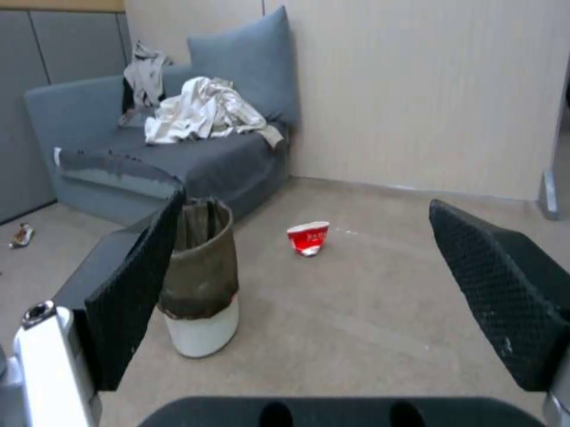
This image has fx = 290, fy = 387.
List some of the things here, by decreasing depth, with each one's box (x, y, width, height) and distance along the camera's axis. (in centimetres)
- white cloth: [124, 40, 48, 67], 188.1 cm
- blue-gray cushion: [188, 7, 111, 119], 144.5 cm
- white cloth: [145, 77, 138, 71], 140.1 cm
- blue-gray sofa: [25, 7, 273, 218], 127.9 cm
- red crumpled paper cup: [287, 221, 43, 36], 105.9 cm
- white trash can: [158, 199, 81, 159], 68.9 cm

